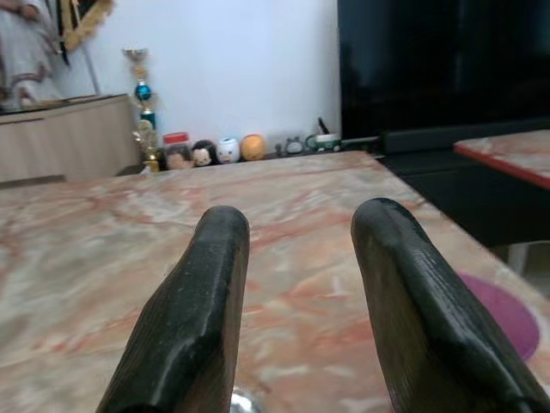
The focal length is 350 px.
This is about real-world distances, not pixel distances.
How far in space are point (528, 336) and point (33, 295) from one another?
0.46 meters

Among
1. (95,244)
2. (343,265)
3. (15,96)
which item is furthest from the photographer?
(15,96)

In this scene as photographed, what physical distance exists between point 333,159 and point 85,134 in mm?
771

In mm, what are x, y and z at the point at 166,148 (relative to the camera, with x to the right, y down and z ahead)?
(-434, -218, 1347)

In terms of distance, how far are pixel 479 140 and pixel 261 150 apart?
2.738ft

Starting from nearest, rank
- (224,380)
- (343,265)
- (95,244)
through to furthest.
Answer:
(224,380), (343,265), (95,244)

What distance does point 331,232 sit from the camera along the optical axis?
473 mm

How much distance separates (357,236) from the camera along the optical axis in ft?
0.34

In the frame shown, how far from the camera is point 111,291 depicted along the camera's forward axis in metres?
0.39

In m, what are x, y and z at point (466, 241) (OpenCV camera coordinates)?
(0.223, 0.043, 0.417)

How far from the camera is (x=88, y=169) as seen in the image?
1073 mm

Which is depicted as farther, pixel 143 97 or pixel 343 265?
pixel 143 97

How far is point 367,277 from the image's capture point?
97mm

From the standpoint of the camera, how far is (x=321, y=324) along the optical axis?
0.31 meters

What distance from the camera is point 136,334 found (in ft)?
0.20

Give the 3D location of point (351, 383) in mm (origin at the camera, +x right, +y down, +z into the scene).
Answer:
(52, 127, 250)

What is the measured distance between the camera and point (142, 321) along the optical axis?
0.06 meters

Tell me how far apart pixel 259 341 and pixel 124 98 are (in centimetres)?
134.7

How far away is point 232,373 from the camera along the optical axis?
7.3cm

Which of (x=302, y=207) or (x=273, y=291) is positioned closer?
(x=273, y=291)

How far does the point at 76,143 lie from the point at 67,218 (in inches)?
19.45

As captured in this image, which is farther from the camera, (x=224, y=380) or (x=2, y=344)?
(x=2, y=344)
